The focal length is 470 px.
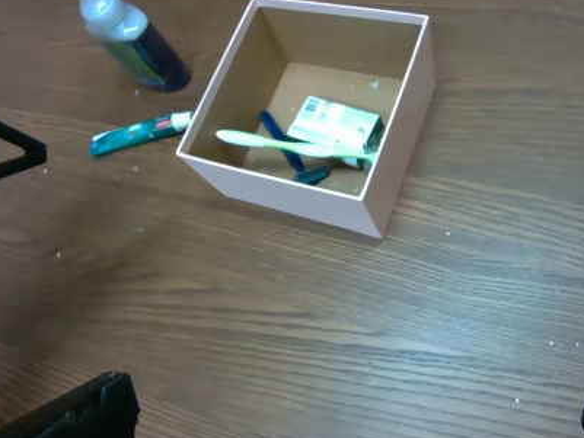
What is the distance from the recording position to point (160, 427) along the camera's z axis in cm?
47.1

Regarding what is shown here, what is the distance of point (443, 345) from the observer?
0.406 meters

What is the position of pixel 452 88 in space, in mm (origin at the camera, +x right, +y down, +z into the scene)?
(173, -142, 494)

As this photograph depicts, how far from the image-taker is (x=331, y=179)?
500mm

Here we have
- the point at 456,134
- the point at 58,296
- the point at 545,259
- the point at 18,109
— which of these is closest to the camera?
the point at 545,259

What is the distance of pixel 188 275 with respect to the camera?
1.707ft

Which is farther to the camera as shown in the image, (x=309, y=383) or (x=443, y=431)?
(x=309, y=383)

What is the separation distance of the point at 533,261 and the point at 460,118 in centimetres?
16.7

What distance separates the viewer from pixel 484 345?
1.293 ft

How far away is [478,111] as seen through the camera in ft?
1.558

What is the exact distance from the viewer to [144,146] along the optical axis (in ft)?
1.990

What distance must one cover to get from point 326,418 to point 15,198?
487 mm

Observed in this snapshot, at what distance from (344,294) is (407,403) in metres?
0.115

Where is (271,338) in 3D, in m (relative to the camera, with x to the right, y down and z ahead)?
(-0.018, 0.116, 0.464)

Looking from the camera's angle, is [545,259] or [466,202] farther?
[466,202]

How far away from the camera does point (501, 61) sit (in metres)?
0.486

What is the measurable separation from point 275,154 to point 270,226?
0.276 ft

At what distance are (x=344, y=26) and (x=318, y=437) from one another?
39.1 cm

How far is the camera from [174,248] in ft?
1.766

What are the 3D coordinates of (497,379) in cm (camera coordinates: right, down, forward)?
(17.5, 13.7, 38.1)

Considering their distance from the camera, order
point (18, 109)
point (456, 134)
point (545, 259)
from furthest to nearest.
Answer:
point (18, 109)
point (456, 134)
point (545, 259)

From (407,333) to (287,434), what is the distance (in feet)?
0.463

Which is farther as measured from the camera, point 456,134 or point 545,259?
point 456,134
